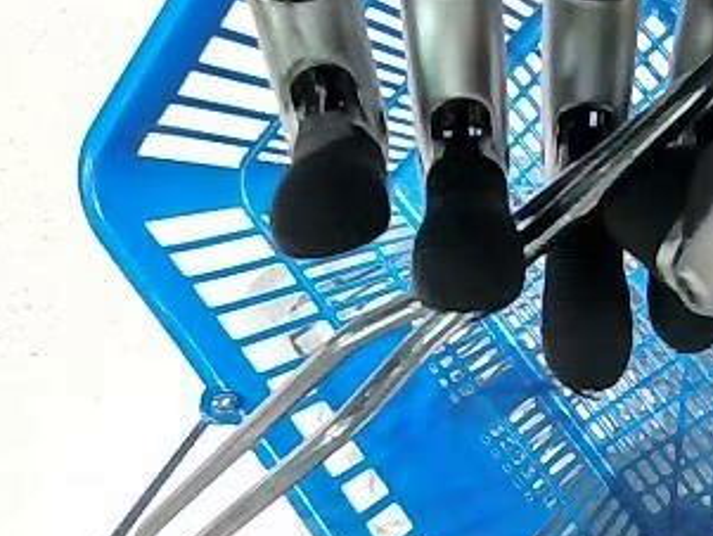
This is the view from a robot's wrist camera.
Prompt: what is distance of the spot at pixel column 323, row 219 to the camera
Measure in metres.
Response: Roughly 0.122 m.

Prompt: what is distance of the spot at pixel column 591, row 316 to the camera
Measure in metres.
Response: Roughly 0.126 m.

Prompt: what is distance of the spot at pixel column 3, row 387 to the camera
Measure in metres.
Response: Roughly 0.701 m.

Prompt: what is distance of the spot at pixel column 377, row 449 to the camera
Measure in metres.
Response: Roughly 0.313 m.

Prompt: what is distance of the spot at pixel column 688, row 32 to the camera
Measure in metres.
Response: Roughly 0.118 m.

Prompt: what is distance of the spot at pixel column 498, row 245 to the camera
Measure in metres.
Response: Roughly 0.111 m.

